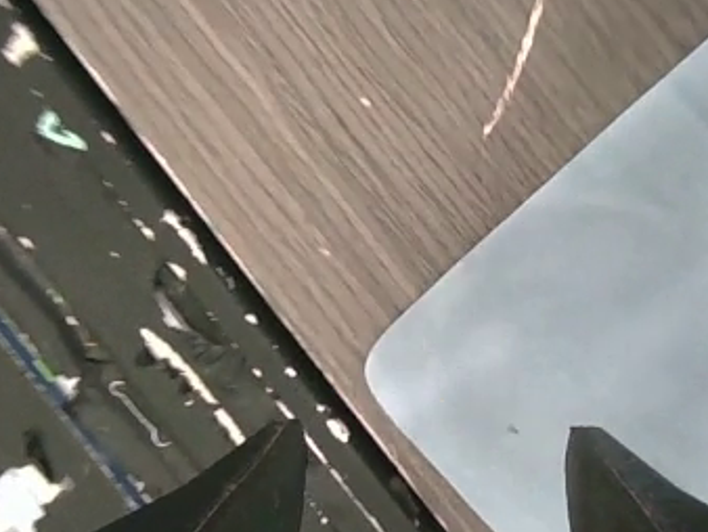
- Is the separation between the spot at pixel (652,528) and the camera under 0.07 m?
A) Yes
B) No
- B) No
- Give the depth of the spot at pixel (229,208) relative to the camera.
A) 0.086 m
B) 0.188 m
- B) 0.188 m
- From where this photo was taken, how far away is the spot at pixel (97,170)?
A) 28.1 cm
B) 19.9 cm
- B) 19.9 cm
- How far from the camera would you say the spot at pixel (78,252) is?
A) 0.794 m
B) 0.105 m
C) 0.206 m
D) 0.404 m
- C) 0.206 m
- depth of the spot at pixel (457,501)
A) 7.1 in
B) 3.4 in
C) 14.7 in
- A) 7.1 in
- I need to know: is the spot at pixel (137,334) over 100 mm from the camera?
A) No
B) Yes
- B) Yes
